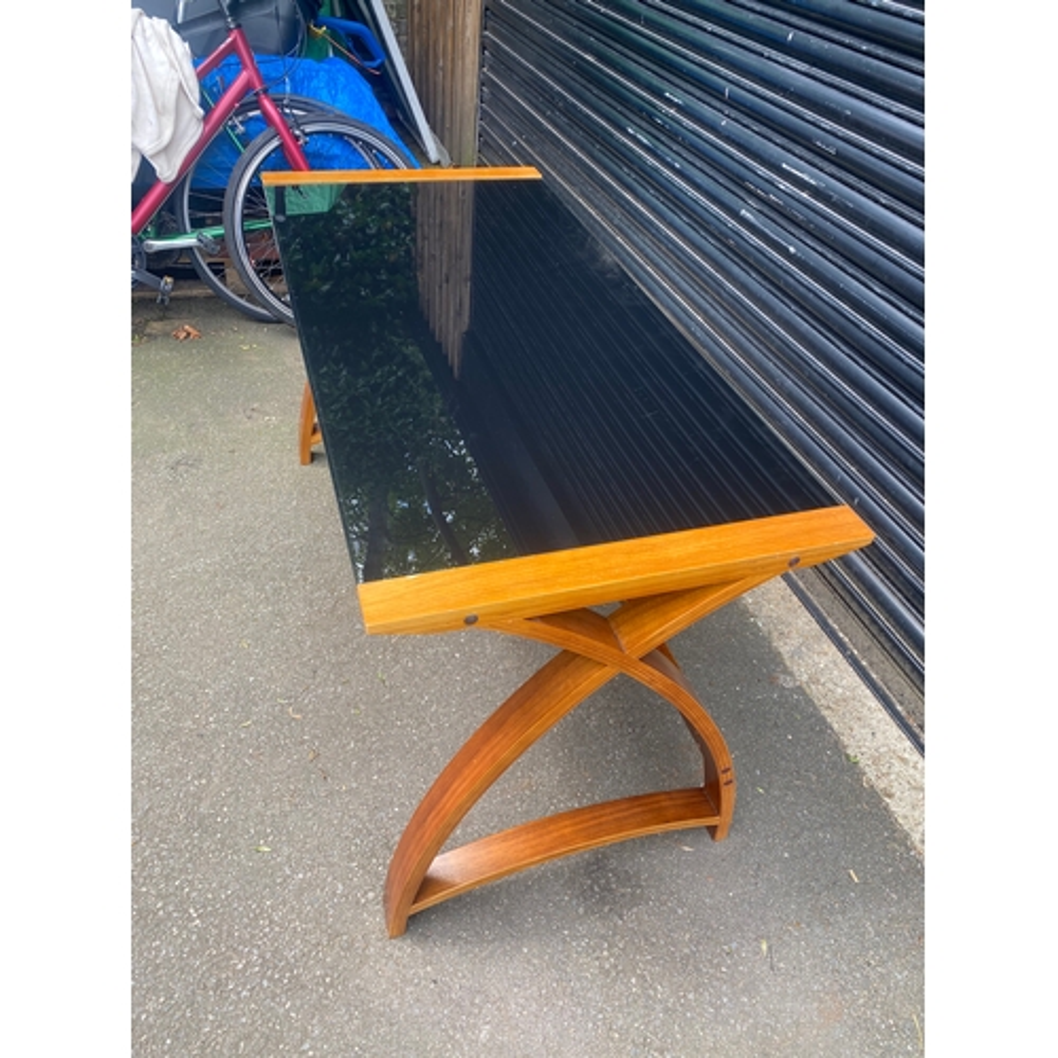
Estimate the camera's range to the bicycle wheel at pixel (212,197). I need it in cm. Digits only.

325

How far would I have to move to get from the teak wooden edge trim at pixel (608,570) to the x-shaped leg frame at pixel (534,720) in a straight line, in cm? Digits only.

28

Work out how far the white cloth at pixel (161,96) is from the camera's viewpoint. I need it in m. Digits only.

2.78

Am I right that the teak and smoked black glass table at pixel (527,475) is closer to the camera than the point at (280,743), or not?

yes

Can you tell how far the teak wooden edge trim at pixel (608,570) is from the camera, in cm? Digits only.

133

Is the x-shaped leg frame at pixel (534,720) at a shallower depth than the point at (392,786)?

yes

